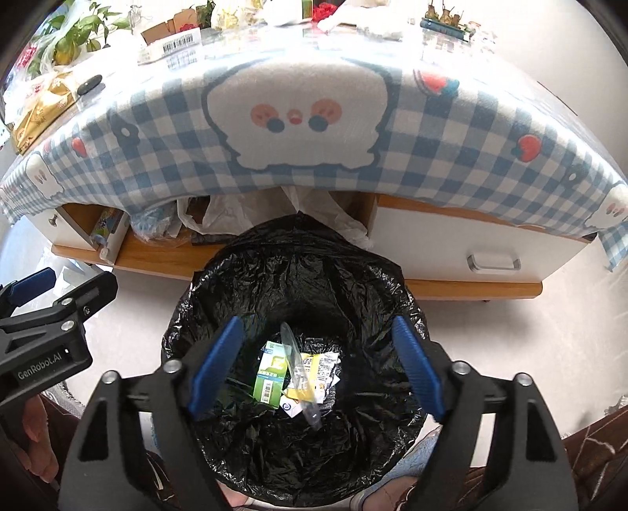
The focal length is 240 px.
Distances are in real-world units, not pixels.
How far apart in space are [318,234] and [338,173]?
0.099 metres

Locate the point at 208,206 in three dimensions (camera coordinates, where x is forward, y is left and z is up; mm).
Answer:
(339, 172, 75)

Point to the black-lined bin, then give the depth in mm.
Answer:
[298, 274], 304 mm

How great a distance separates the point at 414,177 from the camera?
0.147 metres

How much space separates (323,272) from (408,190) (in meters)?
0.153

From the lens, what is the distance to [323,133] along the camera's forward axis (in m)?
0.125

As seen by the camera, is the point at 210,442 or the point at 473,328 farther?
the point at 473,328

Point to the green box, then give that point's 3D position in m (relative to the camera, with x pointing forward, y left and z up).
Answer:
(271, 371), at (0.376, 0.085, -0.198)

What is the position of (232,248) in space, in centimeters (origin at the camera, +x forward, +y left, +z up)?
(25.5, 9.7, 0.9)

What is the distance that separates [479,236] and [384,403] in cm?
22.6

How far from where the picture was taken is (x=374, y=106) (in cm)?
10.7

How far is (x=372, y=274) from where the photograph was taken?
253 mm

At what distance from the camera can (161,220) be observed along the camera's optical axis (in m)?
0.340

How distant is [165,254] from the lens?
14.82 inches

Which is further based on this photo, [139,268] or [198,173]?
[139,268]

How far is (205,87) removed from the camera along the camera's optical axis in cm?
9.8

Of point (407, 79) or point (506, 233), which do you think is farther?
point (506, 233)

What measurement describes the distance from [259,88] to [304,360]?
1.286ft

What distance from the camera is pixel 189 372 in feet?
0.223
